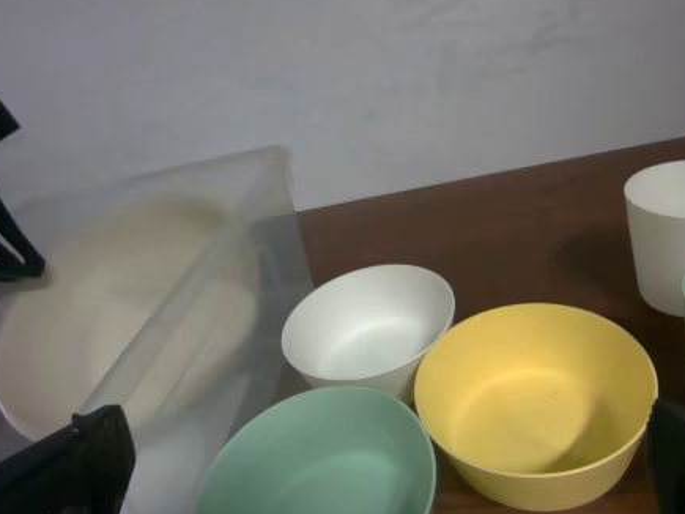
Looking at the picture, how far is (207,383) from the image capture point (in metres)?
0.306

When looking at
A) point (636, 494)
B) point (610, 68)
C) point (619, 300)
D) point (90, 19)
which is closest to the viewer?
point (636, 494)

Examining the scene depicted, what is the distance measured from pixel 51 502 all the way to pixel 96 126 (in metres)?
0.651

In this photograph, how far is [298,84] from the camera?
0.577 m

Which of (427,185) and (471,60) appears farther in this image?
(427,185)

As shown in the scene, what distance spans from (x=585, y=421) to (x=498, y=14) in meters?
0.410

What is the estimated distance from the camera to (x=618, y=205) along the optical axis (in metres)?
0.461

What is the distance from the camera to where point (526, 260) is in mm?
430

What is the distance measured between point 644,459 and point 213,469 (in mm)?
223

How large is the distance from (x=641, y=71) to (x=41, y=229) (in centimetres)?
60.9

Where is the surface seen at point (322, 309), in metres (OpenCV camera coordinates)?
(-0.015, 0.040, 0.388)

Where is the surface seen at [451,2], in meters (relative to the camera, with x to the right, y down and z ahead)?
(0.111, -0.260, 0.508)

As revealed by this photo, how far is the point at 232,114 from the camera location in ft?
1.995

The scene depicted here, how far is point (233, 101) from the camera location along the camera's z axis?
0.600 meters

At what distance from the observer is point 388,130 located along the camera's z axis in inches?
23.12

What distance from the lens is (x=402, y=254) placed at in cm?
49.9

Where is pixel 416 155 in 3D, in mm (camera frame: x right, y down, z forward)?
(88, -120, 598)

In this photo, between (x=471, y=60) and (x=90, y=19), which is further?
(x=90, y=19)

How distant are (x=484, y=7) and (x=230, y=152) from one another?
333 mm

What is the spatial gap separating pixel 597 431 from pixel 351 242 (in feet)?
1.067

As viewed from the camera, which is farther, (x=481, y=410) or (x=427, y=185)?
(x=427, y=185)

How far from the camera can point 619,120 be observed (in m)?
0.540

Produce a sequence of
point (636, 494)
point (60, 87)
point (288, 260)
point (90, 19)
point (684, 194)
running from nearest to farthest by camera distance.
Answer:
point (636, 494) → point (684, 194) → point (288, 260) → point (90, 19) → point (60, 87)
